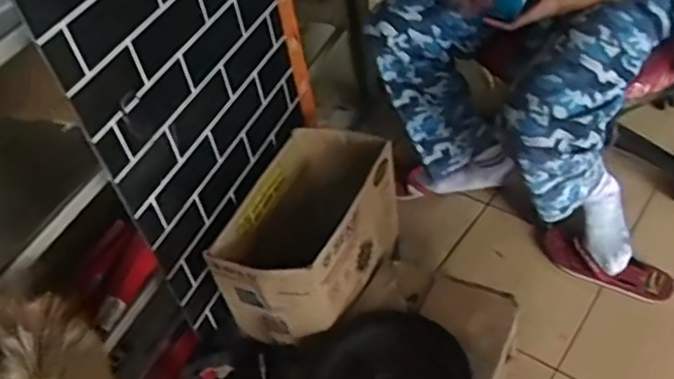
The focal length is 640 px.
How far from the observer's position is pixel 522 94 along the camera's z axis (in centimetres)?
98.1

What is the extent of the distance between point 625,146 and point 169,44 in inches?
40.20

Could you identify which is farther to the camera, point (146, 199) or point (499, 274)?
point (499, 274)

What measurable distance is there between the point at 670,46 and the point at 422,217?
0.610 m

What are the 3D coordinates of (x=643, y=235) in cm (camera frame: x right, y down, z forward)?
(77.4, 11.7, 156.8)

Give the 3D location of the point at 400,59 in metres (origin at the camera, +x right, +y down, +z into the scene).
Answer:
(0.125, -0.252, 1.241)

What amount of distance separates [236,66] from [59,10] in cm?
37.3

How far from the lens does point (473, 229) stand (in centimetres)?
144.5

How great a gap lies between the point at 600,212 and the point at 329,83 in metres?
0.813

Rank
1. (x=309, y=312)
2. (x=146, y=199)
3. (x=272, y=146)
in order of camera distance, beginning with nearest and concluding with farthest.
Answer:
1. (x=146, y=199)
2. (x=309, y=312)
3. (x=272, y=146)

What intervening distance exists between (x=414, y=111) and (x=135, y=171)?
634 mm

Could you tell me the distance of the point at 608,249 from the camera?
1332 millimetres

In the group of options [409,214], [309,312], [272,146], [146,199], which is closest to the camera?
[146,199]

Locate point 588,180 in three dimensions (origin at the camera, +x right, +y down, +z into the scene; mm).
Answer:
(463, -16, 1151)

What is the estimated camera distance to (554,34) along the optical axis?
3.503 feet

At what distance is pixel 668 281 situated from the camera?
123.1 cm

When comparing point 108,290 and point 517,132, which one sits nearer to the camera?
point 517,132

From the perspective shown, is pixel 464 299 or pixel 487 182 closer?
pixel 464 299

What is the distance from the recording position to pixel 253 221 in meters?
1.151

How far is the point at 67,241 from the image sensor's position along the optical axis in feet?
4.126

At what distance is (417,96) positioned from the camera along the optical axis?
4.280ft

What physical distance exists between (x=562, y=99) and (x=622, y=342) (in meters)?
0.563

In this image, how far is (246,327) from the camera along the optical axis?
46.49 inches
